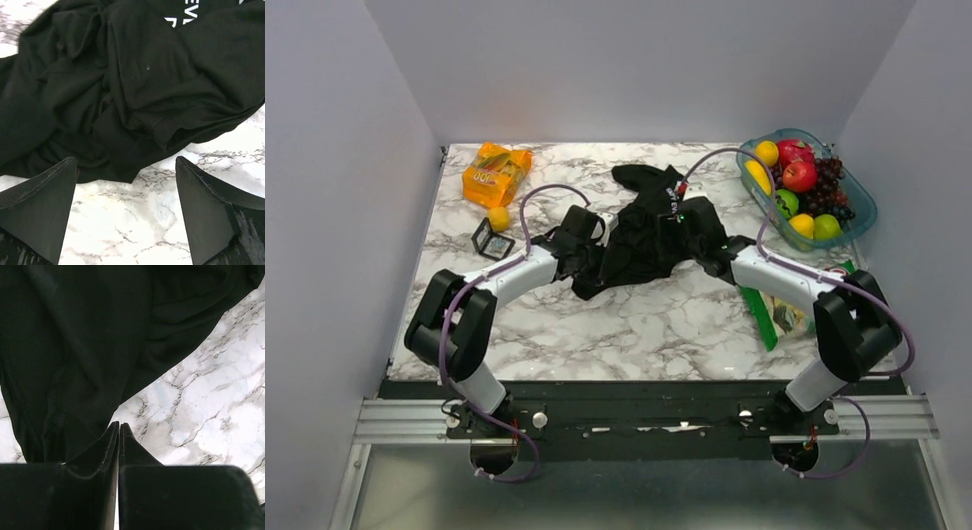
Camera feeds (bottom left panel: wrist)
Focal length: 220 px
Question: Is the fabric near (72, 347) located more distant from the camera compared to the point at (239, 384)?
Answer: no

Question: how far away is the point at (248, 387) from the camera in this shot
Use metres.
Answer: 0.217

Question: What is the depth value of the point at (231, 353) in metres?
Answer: 0.200

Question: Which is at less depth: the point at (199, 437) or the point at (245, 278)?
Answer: point at (245, 278)

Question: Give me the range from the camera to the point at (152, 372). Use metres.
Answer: 0.171

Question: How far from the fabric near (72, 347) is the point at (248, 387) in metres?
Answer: 0.175

